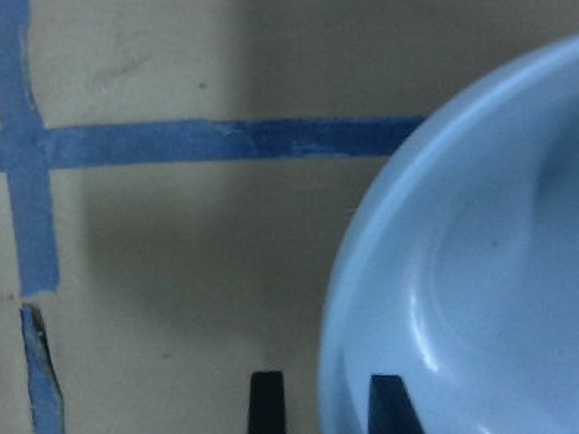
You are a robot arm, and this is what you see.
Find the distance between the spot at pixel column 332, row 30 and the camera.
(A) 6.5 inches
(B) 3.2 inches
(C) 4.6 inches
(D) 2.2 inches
A
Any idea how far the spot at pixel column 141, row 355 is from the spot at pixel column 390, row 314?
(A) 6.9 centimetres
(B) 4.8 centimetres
A
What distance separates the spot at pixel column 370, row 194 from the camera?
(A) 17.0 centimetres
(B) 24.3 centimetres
A
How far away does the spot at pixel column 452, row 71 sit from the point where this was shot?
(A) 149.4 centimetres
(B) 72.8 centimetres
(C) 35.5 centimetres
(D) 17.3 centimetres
D
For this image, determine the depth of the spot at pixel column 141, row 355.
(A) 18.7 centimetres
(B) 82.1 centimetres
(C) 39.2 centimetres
A
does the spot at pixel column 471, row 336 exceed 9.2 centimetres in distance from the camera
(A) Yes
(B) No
A
